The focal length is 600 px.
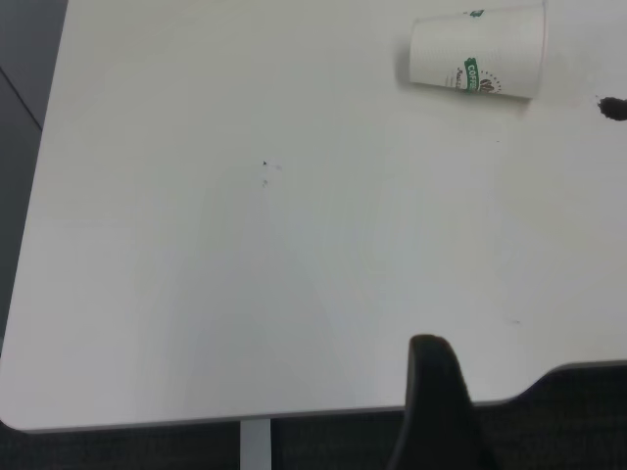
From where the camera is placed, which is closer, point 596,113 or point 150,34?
point 596,113

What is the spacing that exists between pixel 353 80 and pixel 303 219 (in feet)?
0.56

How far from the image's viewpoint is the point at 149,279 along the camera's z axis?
0.51 meters

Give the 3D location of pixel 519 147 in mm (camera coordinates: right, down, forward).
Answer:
(188, -90, 571)

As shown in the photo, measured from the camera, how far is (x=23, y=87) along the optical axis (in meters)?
0.86

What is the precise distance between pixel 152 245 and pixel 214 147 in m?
0.12

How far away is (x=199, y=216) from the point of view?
541mm

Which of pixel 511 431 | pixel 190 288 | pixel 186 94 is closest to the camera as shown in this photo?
pixel 190 288

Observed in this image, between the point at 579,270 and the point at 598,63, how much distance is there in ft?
0.79

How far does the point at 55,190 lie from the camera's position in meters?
0.56

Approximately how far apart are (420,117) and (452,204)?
4.02 inches

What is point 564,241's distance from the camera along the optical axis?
20.61 inches

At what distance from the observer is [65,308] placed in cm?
50.3

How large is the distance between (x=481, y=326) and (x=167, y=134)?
0.34m

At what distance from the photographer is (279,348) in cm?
48.3

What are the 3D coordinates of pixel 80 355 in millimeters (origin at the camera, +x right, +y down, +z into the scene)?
(-191, 91, 483)

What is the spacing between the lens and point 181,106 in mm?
601

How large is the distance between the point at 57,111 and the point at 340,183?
0.960ft

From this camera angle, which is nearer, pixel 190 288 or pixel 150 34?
pixel 190 288

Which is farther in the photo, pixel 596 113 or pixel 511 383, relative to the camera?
pixel 596 113

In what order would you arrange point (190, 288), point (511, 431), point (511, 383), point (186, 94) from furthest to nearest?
point (511, 431) > point (186, 94) > point (190, 288) > point (511, 383)

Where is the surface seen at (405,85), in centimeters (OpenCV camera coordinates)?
(8.6, -15.9, 60.9)

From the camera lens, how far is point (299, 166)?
0.56 metres
